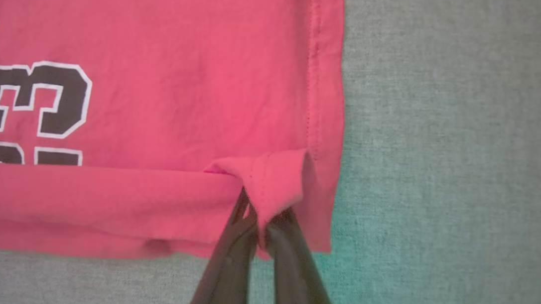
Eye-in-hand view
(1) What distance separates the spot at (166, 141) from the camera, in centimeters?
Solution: Around 12.6 cm.
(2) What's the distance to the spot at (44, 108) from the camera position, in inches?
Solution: Around 5.1 in.
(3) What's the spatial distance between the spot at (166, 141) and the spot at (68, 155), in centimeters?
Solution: Around 5.7 cm.
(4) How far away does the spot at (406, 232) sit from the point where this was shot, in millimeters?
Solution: Around 123 mm.
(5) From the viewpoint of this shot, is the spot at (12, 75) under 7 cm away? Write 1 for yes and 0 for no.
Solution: 0
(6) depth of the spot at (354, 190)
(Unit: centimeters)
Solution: Around 12.6 cm.
